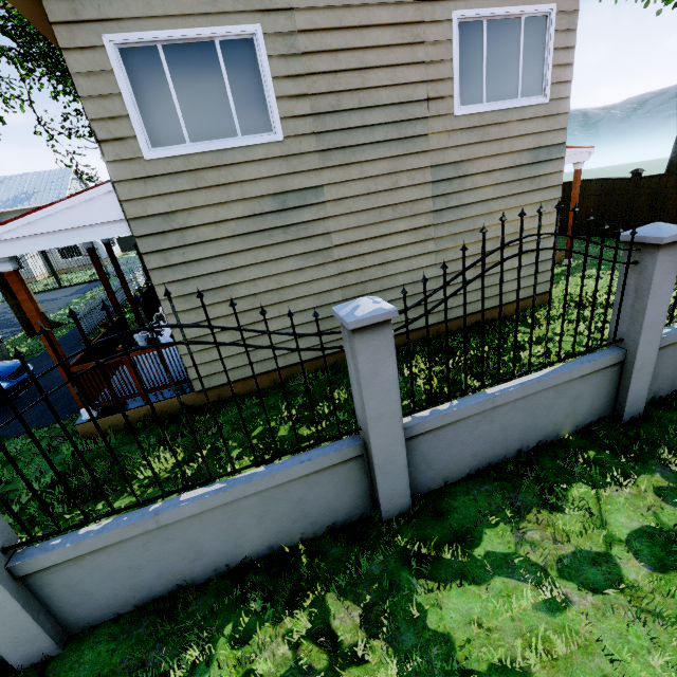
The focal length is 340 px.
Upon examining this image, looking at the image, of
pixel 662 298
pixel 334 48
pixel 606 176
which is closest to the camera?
pixel 662 298

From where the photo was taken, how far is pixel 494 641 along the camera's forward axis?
2.55 metres

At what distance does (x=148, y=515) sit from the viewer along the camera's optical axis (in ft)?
9.46

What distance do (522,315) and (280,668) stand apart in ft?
24.5

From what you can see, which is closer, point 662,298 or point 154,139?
point 662,298

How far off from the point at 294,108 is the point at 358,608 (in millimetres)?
6232

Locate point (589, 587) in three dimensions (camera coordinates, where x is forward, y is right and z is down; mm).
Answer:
(2750, 2041, 2024)

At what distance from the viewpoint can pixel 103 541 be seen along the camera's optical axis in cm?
282

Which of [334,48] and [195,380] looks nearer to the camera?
[334,48]

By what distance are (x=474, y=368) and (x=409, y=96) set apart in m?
4.66

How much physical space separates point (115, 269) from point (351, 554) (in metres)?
9.28

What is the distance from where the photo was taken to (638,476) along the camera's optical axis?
3.58 meters

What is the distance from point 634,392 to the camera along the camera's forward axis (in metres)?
4.13

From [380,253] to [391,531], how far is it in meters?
4.56

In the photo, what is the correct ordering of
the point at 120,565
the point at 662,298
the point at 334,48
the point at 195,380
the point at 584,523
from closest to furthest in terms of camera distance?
the point at 120,565, the point at 584,523, the point at 662,298, the point at 334,48, the point at 195,380

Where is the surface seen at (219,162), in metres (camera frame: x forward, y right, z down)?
(5.04, -1.77, -2.62)

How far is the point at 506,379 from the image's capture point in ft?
11.9

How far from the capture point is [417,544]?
128 inches

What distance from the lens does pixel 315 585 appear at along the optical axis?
3.12 meters

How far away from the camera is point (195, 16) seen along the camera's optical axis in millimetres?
4418

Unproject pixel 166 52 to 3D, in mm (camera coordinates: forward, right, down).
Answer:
(4492, -2281, -3797)

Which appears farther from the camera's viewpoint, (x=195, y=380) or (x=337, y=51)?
(x=195, y=380)

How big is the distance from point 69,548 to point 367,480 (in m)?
2.61
